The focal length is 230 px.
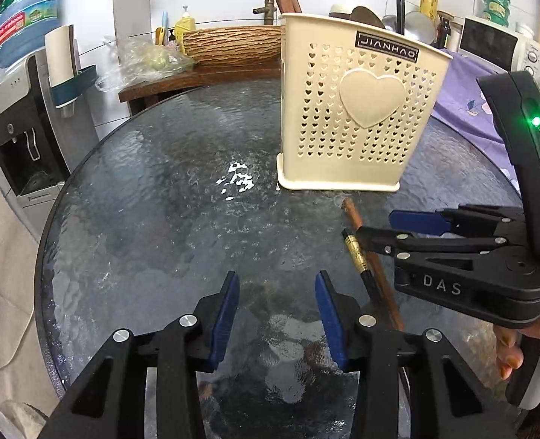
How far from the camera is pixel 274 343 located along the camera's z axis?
0.127 metres

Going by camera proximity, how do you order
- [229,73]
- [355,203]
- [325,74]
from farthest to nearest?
[229,73] → [355,203] → [325,74]

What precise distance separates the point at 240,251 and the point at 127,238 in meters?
0.104

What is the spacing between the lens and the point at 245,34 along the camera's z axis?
523 millimetres

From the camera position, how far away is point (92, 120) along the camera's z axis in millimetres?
614

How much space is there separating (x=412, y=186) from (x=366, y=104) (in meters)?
0.131

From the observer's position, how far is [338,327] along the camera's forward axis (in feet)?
0.240

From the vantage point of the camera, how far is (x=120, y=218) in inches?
7.54

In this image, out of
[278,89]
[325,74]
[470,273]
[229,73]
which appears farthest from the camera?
[229,73]

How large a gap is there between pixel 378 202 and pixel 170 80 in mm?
674

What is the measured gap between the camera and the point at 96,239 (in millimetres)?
173

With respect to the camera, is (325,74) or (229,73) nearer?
(325,74)

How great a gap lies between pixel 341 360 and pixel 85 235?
0.236 m

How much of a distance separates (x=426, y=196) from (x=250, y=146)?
21.8 cm

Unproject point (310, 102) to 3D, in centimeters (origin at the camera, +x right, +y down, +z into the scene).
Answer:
(2.9, -8.6, 15.3)

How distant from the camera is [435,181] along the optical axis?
0.800 ft

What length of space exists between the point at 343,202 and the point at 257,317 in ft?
0.420

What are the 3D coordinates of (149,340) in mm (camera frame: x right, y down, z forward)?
(-46, 45, 70)

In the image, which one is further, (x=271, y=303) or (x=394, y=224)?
(x=394, y=224)

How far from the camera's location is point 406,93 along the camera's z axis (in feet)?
0.459

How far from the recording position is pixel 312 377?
0.113 metres

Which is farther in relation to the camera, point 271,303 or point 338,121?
point 338,121

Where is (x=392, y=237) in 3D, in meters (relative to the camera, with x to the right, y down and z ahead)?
(0.074, 0.011, 0.126)
